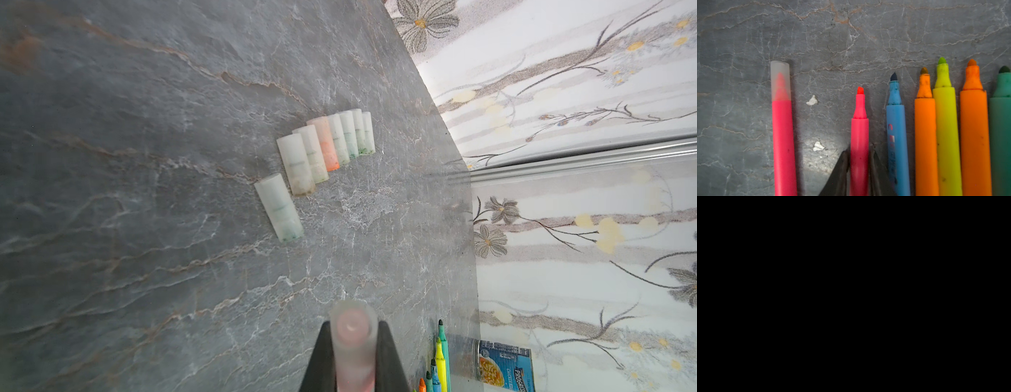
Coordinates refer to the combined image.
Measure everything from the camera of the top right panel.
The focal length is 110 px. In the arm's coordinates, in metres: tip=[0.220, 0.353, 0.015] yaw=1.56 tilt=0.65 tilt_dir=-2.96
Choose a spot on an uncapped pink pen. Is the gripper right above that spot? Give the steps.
Uncapped pink pen: at (860, 129)
Spot straight below the gripper: (856, 157)
Gap right in the picture ~ 0.004 m
Gap up in the picture ~ 0.023 m
Picture right, in the arm's axes = (cos(yaw), sin(yaw)) = (cos(1.56), sin(1.56)) = (0.011, 1.000)
Picture up, in the arm's axes = (-sin(yaw), cos(yaw)) = (-1.000, 0.011)
Move = gap right * picture right + gap up * picture up = 0.004 * (0.011, 1.000) + 0.023 * (-1.000, 0.011) = (-0.023, 0.004) m
Target = tip + move = (0.220, 0.353) + (-0.023, 0.004) = (0.197, 0.357) m
Length of the move = sqrt((-0.023)**2 + 0.004**2) = 0.023 m
Lined up (within 0.02 m)? 0.023 >= 0.02, so no
